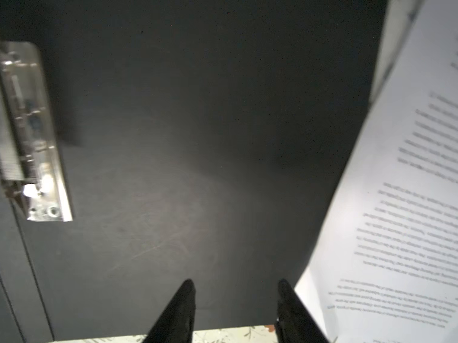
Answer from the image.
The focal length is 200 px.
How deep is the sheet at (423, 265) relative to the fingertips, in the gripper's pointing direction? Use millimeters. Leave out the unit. 65
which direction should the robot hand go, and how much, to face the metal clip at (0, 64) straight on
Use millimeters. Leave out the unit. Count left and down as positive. [+127, -89]
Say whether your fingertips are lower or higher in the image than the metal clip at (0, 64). lower
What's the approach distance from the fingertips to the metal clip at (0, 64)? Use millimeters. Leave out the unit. 63
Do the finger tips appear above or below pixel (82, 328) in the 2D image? above
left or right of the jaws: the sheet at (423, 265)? right
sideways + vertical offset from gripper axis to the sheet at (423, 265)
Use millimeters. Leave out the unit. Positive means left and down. [-167, +60]
